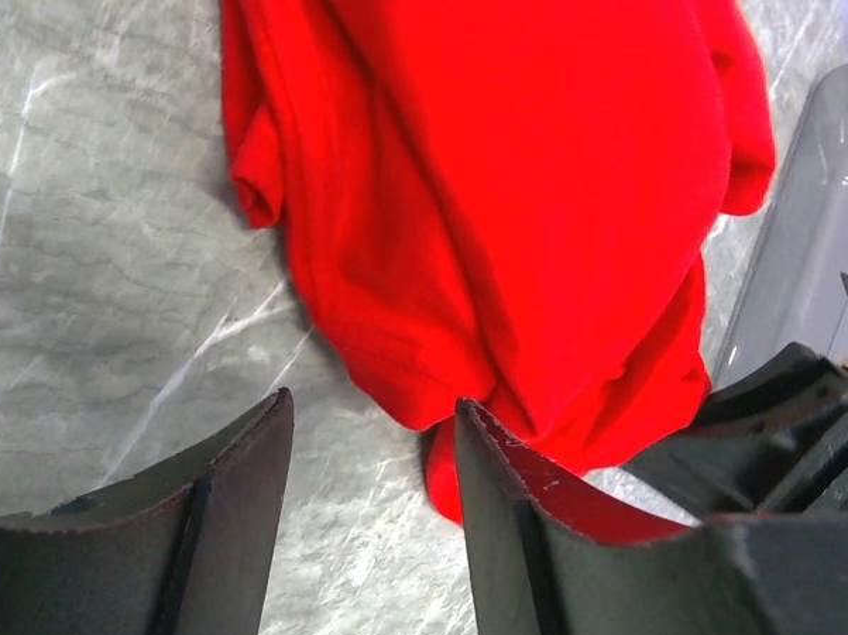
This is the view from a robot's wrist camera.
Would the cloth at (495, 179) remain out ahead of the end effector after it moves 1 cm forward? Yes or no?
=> Yes
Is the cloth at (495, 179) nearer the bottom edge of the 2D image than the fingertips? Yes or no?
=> No
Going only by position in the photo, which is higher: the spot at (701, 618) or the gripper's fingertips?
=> The gripper's fingertips
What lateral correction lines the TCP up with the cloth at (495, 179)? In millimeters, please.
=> 31 mm to the right
